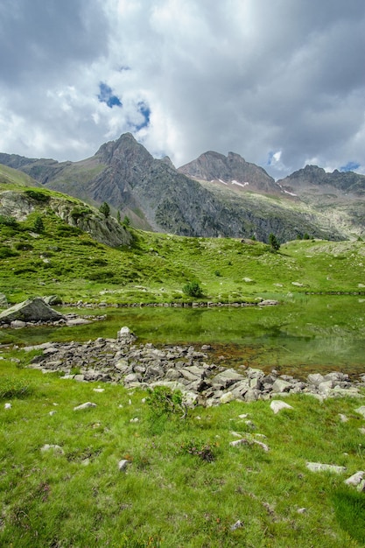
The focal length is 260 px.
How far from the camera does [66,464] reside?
317 inches

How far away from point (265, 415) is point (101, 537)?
328 inches

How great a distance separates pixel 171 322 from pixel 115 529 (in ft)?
112

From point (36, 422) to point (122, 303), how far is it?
153 ft

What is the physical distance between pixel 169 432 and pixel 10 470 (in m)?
5.15

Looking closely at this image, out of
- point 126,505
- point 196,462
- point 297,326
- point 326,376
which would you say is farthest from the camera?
point 297,326

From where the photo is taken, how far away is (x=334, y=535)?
19.5 ft

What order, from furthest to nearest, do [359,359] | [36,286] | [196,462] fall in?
[36,286] > [359,359] > [196,462]

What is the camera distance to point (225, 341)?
2903 cm

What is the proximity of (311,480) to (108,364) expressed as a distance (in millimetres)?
16403

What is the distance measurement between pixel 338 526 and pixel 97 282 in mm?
72712

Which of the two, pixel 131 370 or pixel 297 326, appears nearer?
pixel 131 370

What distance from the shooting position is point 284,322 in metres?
40.1

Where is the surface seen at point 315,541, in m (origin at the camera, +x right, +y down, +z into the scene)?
(2.99, 6.01, 5.78)

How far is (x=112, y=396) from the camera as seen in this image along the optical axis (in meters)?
13.8

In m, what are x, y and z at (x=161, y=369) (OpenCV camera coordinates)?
(-1.57, 7.18, 19.28)

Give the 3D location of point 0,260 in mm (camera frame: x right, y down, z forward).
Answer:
(-51751, -3856, 73125)

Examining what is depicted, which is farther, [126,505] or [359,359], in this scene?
[359,359]

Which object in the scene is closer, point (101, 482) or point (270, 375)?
point (101, 482)

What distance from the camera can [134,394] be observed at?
14078mm

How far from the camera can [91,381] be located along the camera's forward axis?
16875 millimetres

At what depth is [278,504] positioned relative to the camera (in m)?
6.82

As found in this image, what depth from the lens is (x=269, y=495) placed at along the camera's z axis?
714 centimetres
